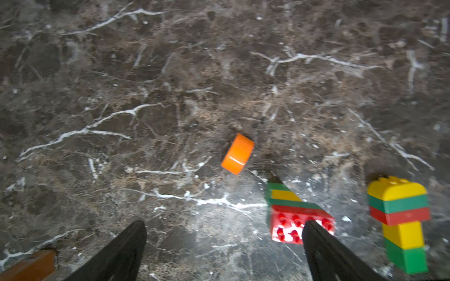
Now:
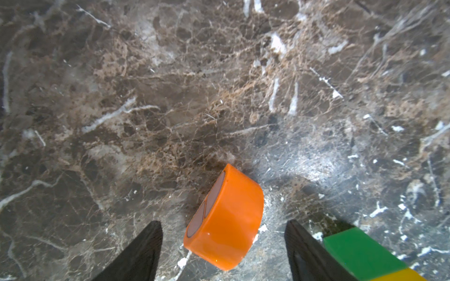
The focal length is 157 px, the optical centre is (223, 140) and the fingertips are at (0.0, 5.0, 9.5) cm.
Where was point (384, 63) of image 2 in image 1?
[317, 115]
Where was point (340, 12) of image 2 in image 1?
[304, 88]
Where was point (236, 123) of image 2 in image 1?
[247, 114]
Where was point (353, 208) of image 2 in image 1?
[284, 174]
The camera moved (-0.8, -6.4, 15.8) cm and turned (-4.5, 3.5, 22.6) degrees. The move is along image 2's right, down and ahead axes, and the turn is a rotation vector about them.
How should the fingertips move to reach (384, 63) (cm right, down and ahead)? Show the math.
Same point in image 1: (317, 115)
Lens distortion: small
Without the rotation = (317, 115) rotated by (4.5, -3.5, -22.6) degrees = (288, 71)
Shift in x = 288 - 384 = -96 px
Pixels from centre = 288 - 223 = 65 px
Depth = (focal length · move right - pixels from centre · move ahead) / shift = (157 · (-0.8) - 65 · 15.8) / (-96) = (-125.6 - 1027) / (-96) = -1152.6 / (-96) = 12.0 cm
Right of the camera ≈ 12.4 cm
Down from the camera ≈ -5.6 cm
Offset = (right, down, depth) - fingertips = (12.4, -5.6, 12.0) - (0.0, 5.0, 9.5) = (12.4, -10.6, 2.5) cm
Between the fingers? no
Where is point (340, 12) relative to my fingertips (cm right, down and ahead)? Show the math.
Same point in image 1: (304, 88)
Lens distortion: small
Without the rotation = (304, 88) rotated by (4.5, -3.5, -22.6) degrees = (267, 50)
Shift in x = 267 - 340 = -73 px
Pixels from centre = 267 - 223 = 44 px
Depth = (focal length · move right - pixels from centre · move ahead) / shift = (157 · (-0.8) - 44 · 15.8) / (-73) = (-125.6 - 695.2) / (-73) = -820.8 / (-73) = 11.2 cm
Right of the camera ≈ 8.4 cm
Down from the camera ≈ -8.6 cm
Offset = (right, down, depth) - fingertips = (8.4, -8.6, 11.2) - (0.0, 5.0, 9.5) = (8.4, -13.6, 1.7) cm
Between the fingers? no
